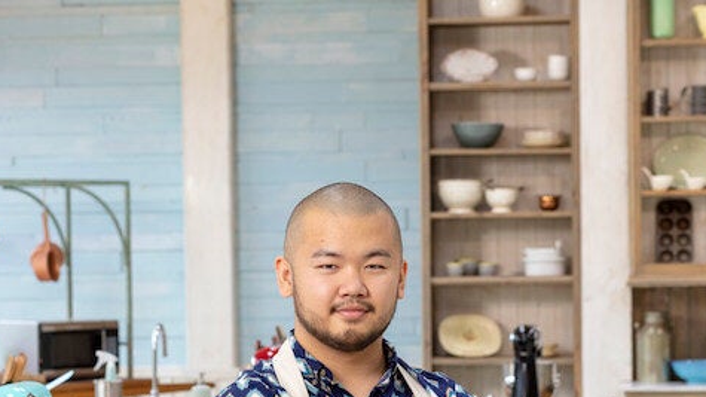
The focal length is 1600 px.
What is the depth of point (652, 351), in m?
7.879
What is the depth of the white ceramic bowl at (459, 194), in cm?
810.2
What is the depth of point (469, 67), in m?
8.109
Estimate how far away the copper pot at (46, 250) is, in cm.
896.1
